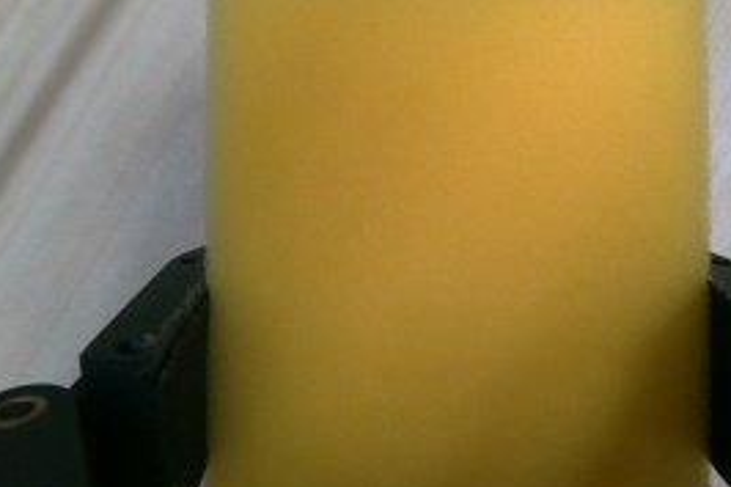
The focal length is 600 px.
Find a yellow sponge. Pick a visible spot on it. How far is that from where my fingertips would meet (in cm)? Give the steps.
Where the fingertips would meet: at (444, 279), depth ≈ 11.4 cm
Yellow sponge: at (460, 254), depth ≈ 7.2 cm
Ahead = object depth - fingertip depth = 7.2 - 11.4 = -4.2 cm
Right of the fingertips ≈ -0.1 cm
Down from the fingertips ≈ -0.6 cm
Straight-line distance = sqrt(ahead^2 + right^2 + down^2) = sqrt((-4.2)^2 + (-0.1)^2 + (-0.6)^2) = 4.2 cm
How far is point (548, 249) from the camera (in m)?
0.072
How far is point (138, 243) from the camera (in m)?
0.122
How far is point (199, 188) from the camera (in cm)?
12.3
